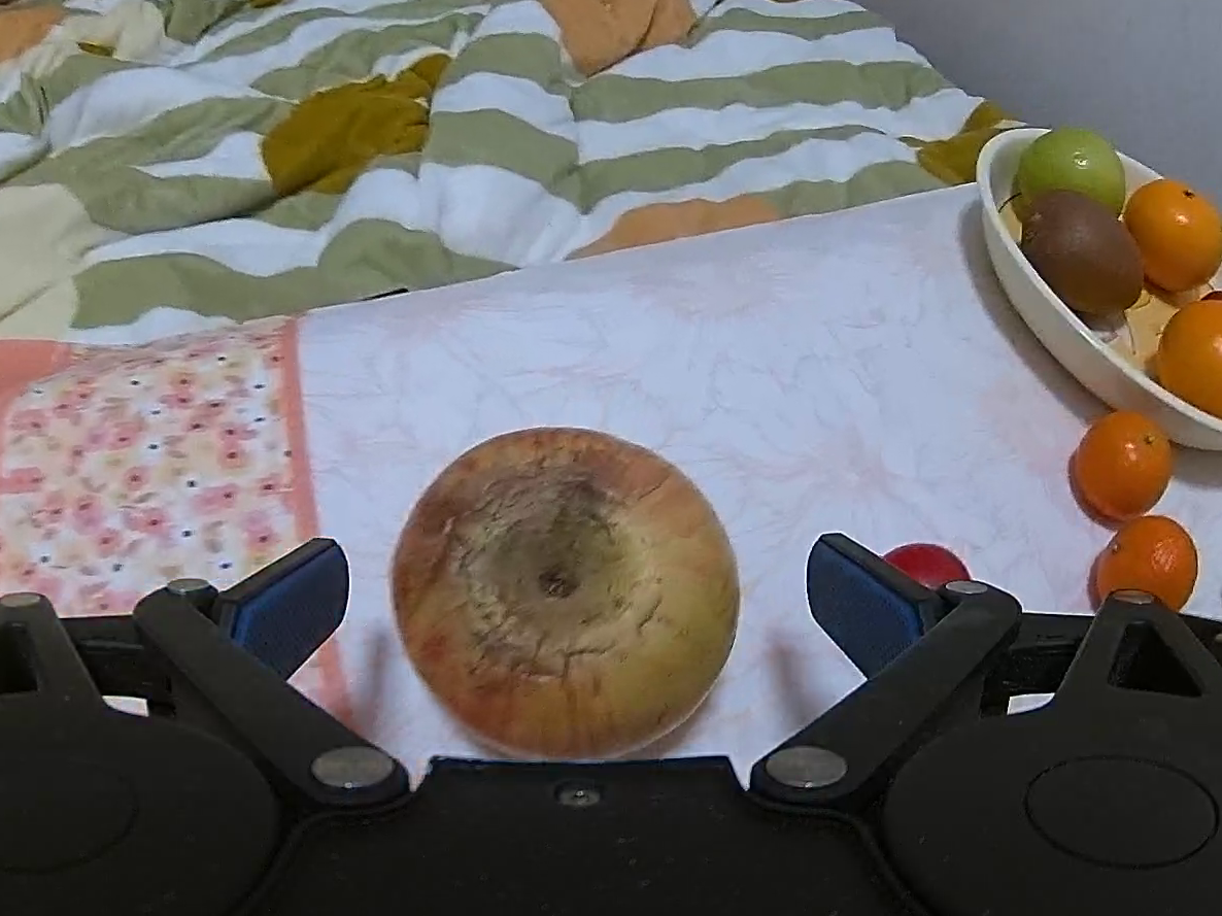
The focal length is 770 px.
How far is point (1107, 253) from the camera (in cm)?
26.1
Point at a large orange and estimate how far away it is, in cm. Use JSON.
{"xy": [1174, 223], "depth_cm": 28.0}
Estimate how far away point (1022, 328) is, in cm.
28.0
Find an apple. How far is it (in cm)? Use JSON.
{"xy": [567, 590], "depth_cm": 13.9}
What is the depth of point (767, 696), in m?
0.181
